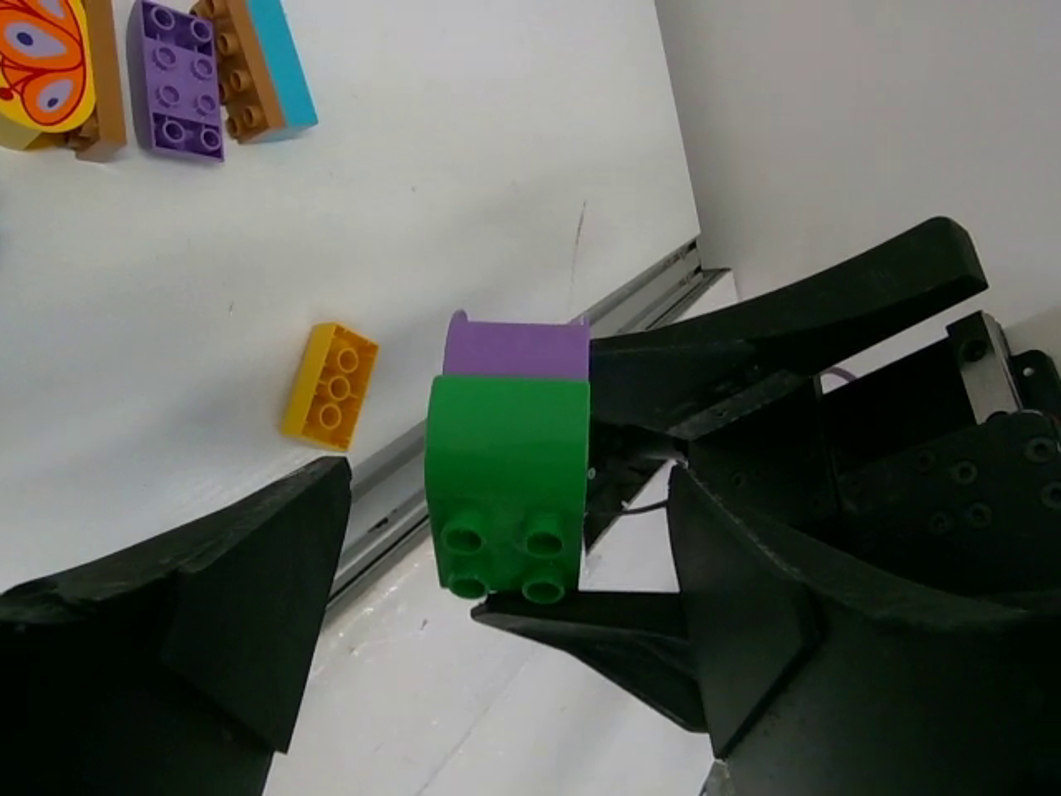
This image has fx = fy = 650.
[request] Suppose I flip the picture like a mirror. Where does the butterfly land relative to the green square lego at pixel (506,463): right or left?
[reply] right
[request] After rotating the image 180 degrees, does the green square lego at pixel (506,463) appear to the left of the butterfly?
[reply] yes
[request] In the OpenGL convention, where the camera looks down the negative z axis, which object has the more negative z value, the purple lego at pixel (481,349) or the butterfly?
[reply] the butterfly
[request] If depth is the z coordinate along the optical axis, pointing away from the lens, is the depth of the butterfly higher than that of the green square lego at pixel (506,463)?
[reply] yes
